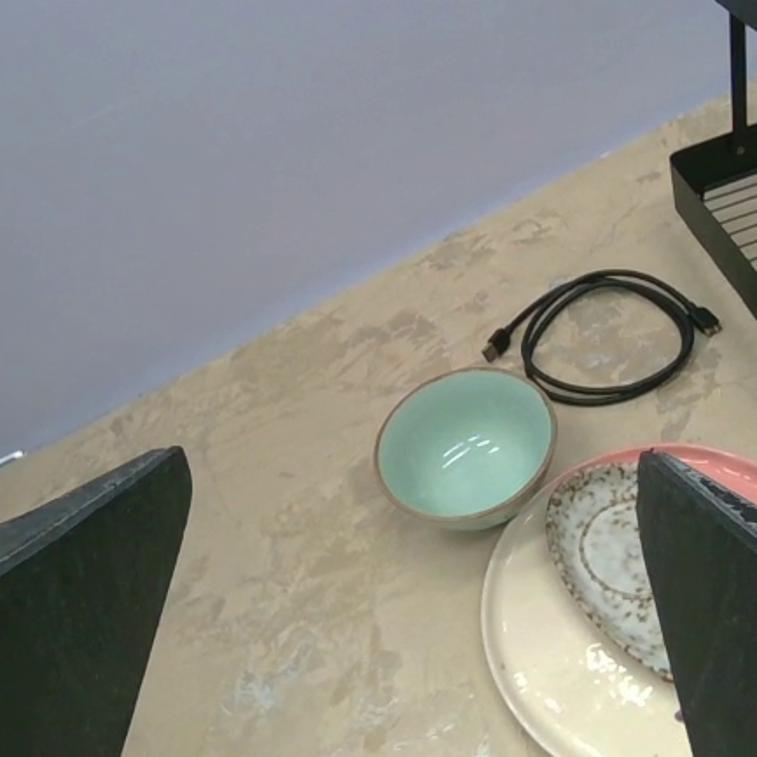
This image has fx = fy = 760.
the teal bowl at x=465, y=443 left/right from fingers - 2.0 centimetres to the right.
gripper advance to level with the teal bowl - 21.3 centimetres.
